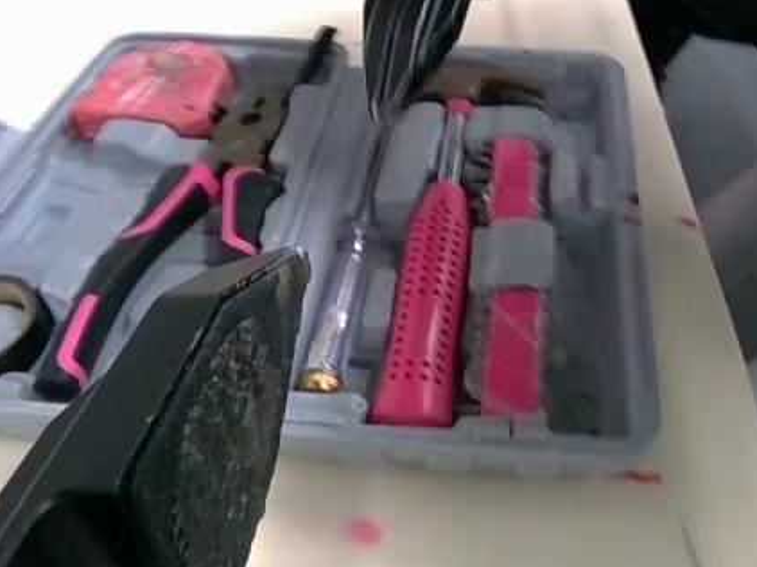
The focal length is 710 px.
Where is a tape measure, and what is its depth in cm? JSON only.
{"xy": [149, 88], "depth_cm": 30.5}
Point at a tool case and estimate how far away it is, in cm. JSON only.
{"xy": [31, 183], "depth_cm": 27.0}
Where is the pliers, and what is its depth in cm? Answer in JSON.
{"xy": [137, 255], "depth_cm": 23.9}
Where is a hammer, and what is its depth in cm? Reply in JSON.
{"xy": [427, 305], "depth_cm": 22.4}
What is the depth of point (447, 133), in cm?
29.2
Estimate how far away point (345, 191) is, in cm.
26.6
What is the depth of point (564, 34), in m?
0.367
